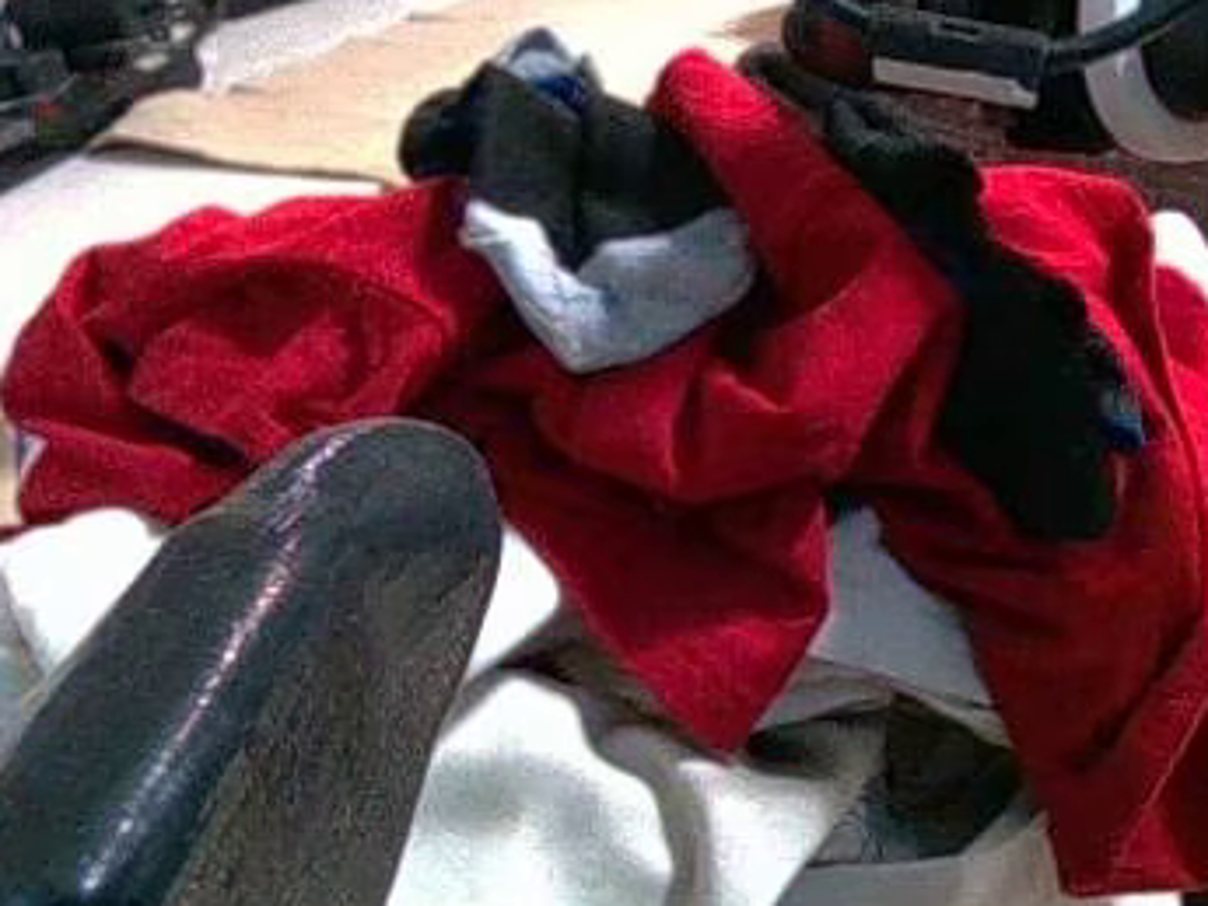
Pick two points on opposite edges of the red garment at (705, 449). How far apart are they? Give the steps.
Actual size ≈ 13.0 cm
Edges: (630, 662), (814, 145)
Apparent size = √((814 − 630)² + (662 − 145)²) = 549 px
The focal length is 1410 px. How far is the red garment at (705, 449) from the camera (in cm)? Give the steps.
Distance from the camera = focal length × actual size / apparent size = 1410 × 13.0 / 549 = 33.4 cm
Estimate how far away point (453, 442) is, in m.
0.096
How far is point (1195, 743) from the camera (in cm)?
34.0
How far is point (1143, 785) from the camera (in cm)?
32.4
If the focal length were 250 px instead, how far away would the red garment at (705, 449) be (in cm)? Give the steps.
Distance from the camera = focal length × actual size / apparent size = 250 × 13.0 / 549 = 5.9 cm
